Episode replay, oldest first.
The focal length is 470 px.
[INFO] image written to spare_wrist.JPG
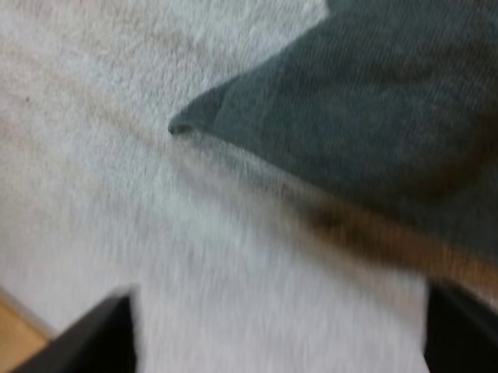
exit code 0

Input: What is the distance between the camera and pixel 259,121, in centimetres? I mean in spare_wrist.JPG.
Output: Around 26.4 cm
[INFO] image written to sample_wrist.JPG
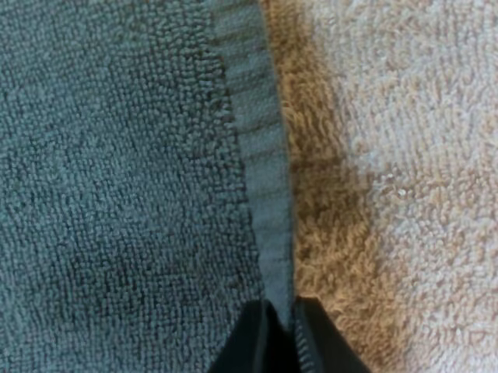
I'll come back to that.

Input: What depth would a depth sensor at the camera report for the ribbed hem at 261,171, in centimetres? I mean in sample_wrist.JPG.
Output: Around 12.6 cm
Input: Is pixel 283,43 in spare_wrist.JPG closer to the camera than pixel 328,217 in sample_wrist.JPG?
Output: No
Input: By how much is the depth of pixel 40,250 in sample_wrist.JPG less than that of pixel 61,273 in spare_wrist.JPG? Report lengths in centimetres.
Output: 18.0 cm
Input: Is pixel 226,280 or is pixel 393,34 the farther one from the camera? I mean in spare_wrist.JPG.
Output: Pixel 226,280
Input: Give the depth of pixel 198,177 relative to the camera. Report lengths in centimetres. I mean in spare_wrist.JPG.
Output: Around 28.3 cm
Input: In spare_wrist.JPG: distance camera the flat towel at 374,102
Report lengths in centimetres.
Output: Around 24.5 cm
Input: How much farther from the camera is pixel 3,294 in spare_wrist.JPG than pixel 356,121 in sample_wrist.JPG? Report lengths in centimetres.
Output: 20.9 cm
